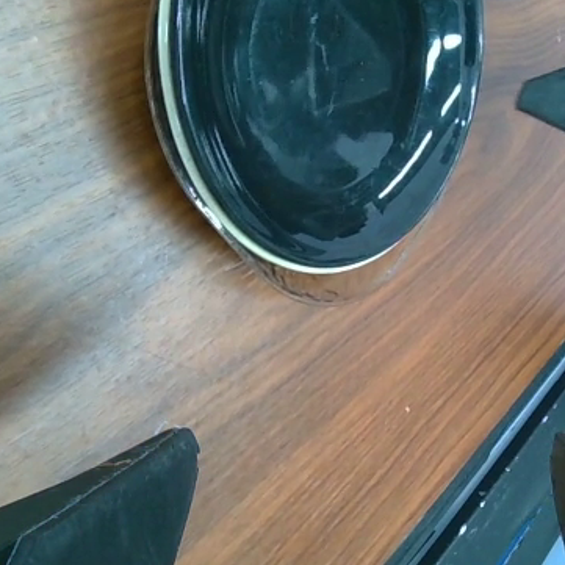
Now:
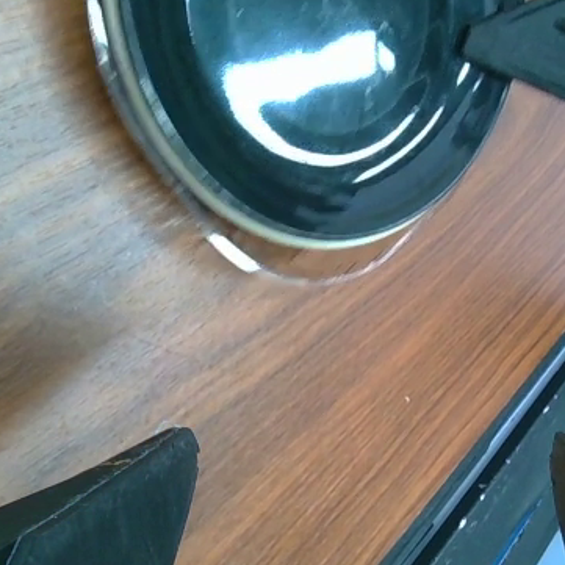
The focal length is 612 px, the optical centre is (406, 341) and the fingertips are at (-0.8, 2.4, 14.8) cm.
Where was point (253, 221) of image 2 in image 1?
[262, 248]
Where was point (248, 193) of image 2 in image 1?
[258, 225]
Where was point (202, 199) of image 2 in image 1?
[212, 225]
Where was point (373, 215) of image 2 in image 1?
[371, 236]
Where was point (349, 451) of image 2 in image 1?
[351, 459]
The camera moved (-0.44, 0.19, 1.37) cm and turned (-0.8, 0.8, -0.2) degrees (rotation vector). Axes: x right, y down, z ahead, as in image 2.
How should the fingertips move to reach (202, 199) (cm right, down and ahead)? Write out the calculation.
Same point in image 1: (212, 225)
Lens distortion: small
With the camera's turn undone = (212, 225) rotated by (0.8, -0.8, 0.2) degrees = (202, 215)
Shift in y = 215 − 199 = 16 px
Pixels from centre = 215 − 341 = -126 px
Depth = (focal length × move down − pixels from centre × move ahead) / shift = (612 × 0.19 − (-126) × 1.37) / 16 = (116.28 − (-172.62)) / 16 = 288.9 / 16 = 18.1 cm
Right of the camera = (x − centre x) × depth / focal length = (202 − 406) × 18.1 / 612 = -6.0 cm
Down from the camera = (y − centre y) × depth / focal length = (199 − 341) × 18.1 / 612 = -4.2 cm
From the fingertips = (right, down, depth) − fingertips = (-6.0, -4.2, 18.1) − (-0.8, 2.4, 14.8) = (-5.2, -6.6, 3.3) cm
Is that point where the fingertips would close? no
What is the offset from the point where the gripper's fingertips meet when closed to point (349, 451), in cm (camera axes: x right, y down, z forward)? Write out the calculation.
Same point in image 1: (351, 459)
Lens distortion: small
With the camera's turn undone = (351, 459) rotated by (0.8, -0.8, 0.2) degrees = (342, 450)
Shift in x = 342 − 349 = -7 px, too small to triangulate
Estimated depth ≈ 28.8 cm
Right of the camera = (x − centre x) × depth / focal length = (349 − 406) × 28.8 / 612 = -2.7 cm
Down from the camera = (y − centre y) × depth / focal length = (451 − 341) × 28.8 / 612 = 5.2 cm
From the fingertips = (right, down, depth) − fingertips = (-2.7, 5.2, 28.8) − (-0.8, 2.4, 14.8) = (-1.9, 2.8, 14.0) cm
Is that point where the fingertips would close? no
